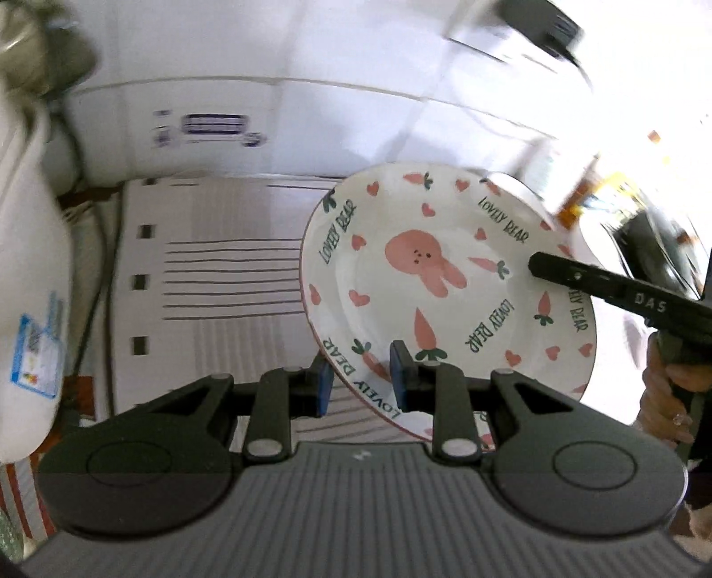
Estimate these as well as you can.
What's the depth of the point at (239, 29) in this frame? I need it in cm. No need to be exact. Digits only. -> 17
I need to know: is the point at (623, 366) nearer the camera than the white plate seen at (445, 276) is? Answer yes or no. -> no
Is the point at (134, 54) more in the foreground than the point at (203, 232)? Answer yes or no. -> yes
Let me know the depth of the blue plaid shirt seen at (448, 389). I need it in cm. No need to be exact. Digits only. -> not in the image
